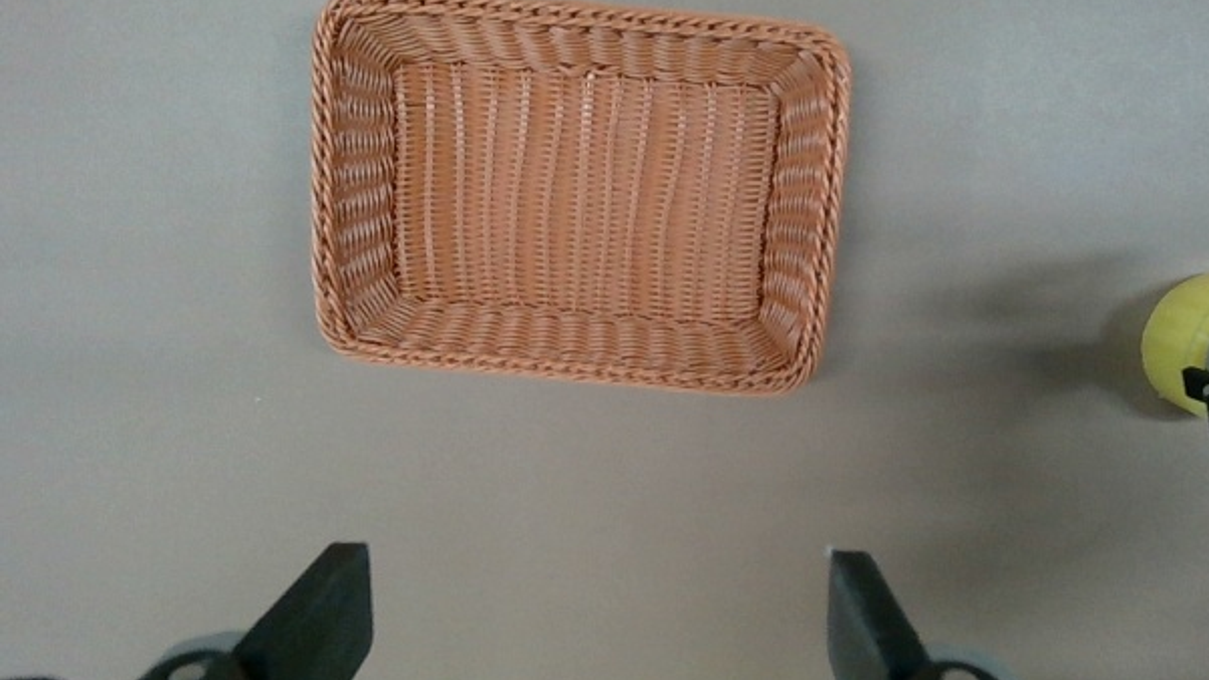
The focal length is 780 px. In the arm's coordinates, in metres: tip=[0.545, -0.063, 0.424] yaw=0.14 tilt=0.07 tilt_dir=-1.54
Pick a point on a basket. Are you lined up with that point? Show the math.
Basket: pixel (574, 190)
Going straight down, the gripper lands at: (640, 296)
Error right in the picture ≈ -0.045 m
Error up in the picture ≈ 0.079 m
Picture right, in the arm's axes = (cos(yaw), sin(yaw)) = (cos(0.14), sin(0.14)) = (0.990, 0.140)
Picture up, in the arm's axes = (-sin(yaw), cos(yaw)) = (-0.140, 0.990)
Move = error right × picture right + error up × picture up = -0.045 × (0.990, 0.140) + 0.079 × (-0.140, 0.990) = (-0.056, 0.072) m
Target = tip + move = (0.545, -0.063) + (-0.056, 0.072) = (0.489, 0.009) m
Length of the move = √((-0.056)² + 0.072²) = 0.091 m
Lined up (within 0.02 m)? 0.091 ≥ 0.02, so no
